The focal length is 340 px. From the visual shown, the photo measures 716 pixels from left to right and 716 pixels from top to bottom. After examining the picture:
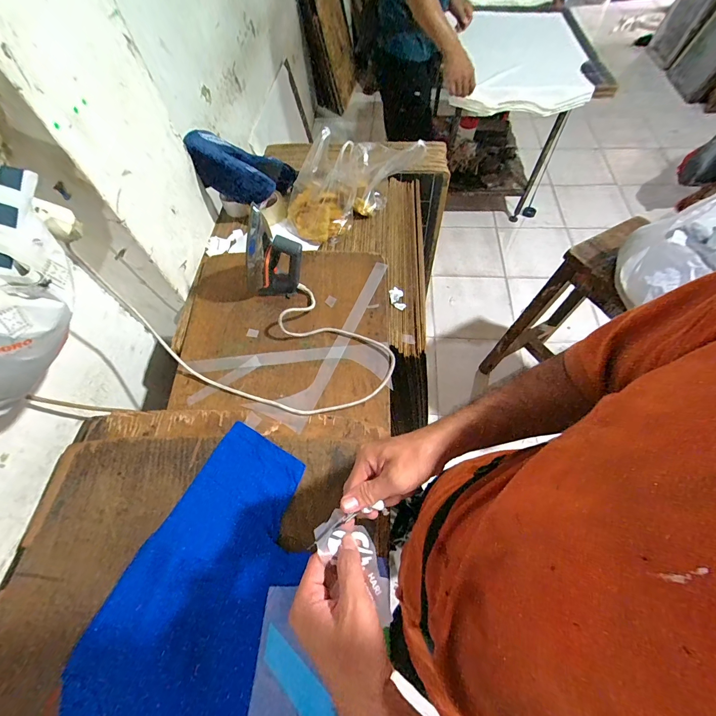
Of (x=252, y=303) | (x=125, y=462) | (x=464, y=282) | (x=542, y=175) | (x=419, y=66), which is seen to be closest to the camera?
(x=125, y=462)

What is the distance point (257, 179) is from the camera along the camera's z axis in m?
0.831

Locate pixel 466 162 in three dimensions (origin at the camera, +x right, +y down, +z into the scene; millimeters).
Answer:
(616, -1109, 1916)

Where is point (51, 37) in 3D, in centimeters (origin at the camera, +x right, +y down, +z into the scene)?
(-42.8, -44.7, 47.1)

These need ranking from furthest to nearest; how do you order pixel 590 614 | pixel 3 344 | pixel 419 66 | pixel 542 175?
pixel 542 175 → pixel 419 66 → pixel 3 344 → pixel 590 614

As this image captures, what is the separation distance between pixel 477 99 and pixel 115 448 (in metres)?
1.567

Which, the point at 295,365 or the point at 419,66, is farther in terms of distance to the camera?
the point at 419,66

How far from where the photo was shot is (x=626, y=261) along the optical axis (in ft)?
2.530

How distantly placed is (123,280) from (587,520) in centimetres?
90.9

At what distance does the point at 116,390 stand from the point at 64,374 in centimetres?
13.8

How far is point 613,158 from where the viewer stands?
2.130 m

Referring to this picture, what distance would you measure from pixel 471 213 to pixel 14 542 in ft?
7.605

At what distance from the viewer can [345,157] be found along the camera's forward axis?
2.596ft

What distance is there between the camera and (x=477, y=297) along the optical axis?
5.754 ft

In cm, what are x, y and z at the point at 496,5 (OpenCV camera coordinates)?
(68.3, -174.3, 166.8)

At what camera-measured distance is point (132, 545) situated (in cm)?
56.7

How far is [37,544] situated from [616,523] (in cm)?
83.1

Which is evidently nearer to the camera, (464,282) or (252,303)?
(252,303)

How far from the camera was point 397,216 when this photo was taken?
93.5cm

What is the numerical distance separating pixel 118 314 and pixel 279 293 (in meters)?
0.422

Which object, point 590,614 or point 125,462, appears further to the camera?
point 125,462

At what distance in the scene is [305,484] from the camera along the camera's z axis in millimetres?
592

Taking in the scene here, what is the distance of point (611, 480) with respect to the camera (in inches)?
8.41
